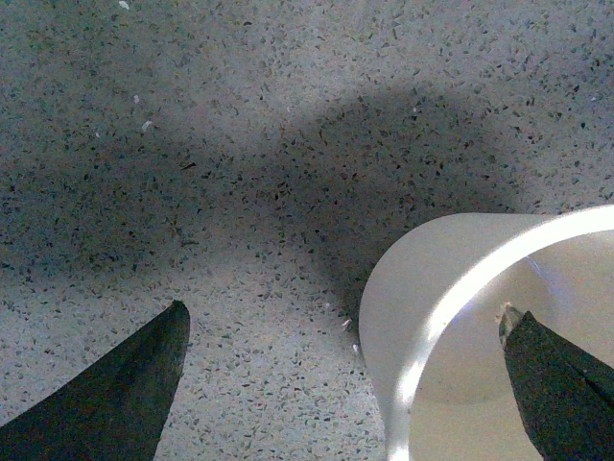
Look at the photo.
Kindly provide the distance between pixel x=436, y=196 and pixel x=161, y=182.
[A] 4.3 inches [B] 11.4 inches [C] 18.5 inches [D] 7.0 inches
A
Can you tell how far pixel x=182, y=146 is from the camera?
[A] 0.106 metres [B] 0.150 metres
B
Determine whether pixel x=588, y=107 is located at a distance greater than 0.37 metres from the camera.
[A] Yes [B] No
B
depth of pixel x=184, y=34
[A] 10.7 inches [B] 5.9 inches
B
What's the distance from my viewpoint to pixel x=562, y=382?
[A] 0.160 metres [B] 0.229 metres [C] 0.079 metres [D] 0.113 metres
C
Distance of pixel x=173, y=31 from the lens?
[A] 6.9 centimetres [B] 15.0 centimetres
B
